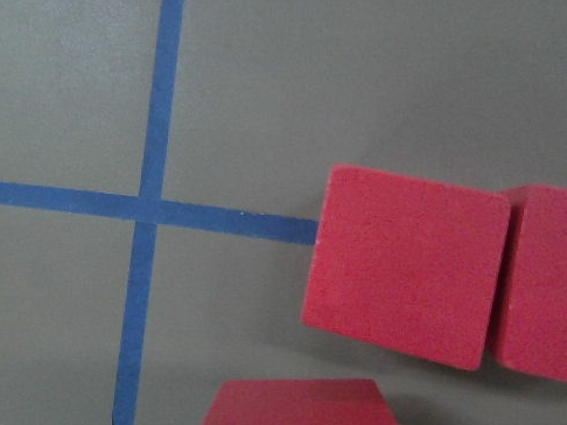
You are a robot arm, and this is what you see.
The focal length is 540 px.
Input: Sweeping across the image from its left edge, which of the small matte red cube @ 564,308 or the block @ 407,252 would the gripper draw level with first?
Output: The block
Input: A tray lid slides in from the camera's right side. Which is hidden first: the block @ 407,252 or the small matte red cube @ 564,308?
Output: The small matte red cube
